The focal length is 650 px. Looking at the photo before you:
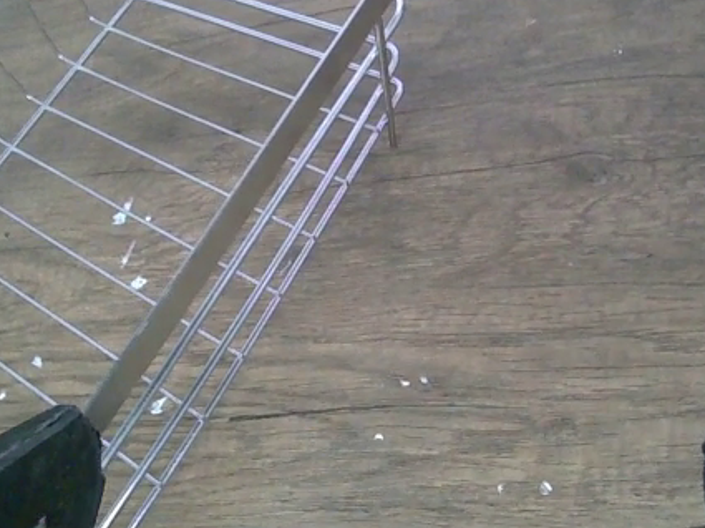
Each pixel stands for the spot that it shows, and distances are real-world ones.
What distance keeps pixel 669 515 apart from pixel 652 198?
0.130 meters

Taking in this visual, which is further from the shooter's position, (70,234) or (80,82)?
(80,82)

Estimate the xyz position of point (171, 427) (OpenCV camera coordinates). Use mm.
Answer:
(-79, 71, 296)

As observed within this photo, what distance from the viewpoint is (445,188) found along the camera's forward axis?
0.312 metres

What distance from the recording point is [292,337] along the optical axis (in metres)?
0.307

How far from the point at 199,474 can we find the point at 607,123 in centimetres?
24.8

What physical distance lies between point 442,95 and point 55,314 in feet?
0.764

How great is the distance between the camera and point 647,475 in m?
0.244

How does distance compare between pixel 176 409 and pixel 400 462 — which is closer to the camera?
pixel 400 462

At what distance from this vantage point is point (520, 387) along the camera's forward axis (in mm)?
269

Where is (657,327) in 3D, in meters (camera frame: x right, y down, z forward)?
(0.126, 0.026, 0.261)

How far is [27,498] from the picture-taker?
8.3 cm

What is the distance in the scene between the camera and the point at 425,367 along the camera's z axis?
284 mm

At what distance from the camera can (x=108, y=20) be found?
1.397 feet

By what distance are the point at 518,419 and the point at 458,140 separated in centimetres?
13.7

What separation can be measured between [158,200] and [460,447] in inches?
8.16

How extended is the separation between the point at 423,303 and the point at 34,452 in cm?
22.3

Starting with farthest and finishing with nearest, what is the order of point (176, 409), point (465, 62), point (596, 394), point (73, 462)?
point (465, 62)
point (176, 409)
point (596, 394)
point (73, 462)

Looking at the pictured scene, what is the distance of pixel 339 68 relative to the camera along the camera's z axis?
0.225 m

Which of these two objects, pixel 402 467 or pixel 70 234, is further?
pixel 70 234

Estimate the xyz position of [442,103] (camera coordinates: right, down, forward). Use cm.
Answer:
(4.7, -8.4, 33.0)

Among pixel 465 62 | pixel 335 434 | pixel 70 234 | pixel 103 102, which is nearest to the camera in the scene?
pixel 335 434

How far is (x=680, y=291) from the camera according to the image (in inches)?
10.37
